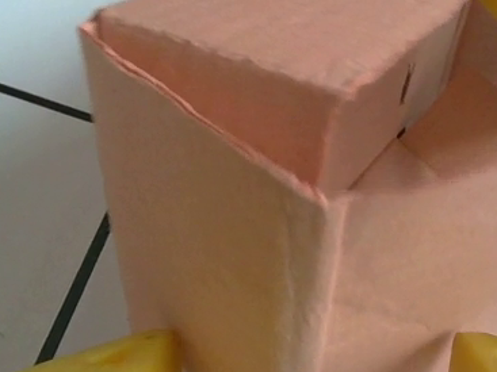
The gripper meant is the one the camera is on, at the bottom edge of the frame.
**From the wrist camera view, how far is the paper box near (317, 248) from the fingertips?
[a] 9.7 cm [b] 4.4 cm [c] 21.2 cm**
[b]

